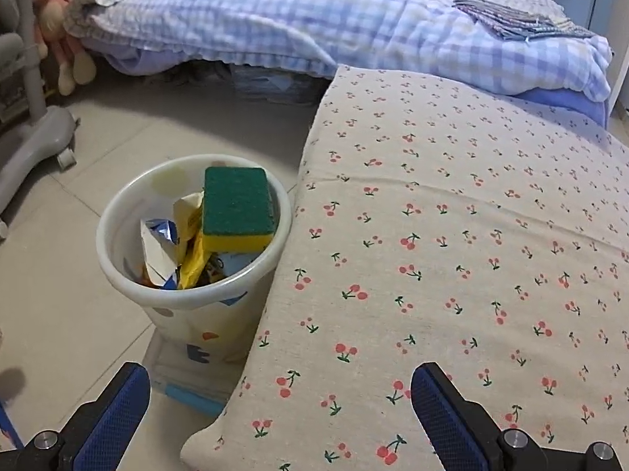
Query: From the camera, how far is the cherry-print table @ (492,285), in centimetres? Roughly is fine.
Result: 23 cm.
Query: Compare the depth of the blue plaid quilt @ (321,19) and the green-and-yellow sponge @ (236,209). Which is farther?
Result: The blue plaid quilt.
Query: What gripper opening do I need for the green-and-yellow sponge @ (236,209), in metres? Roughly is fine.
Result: 0.06 m.
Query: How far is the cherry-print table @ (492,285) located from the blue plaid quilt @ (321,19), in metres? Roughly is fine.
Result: 0.61 m.
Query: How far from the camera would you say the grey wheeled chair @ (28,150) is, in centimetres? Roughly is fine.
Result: 81 cm.
